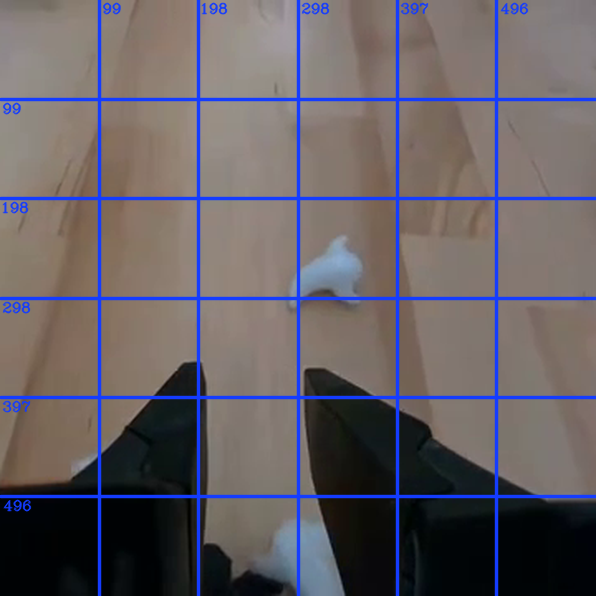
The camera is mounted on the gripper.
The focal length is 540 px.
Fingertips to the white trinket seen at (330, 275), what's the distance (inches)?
It's 4.1 inches.
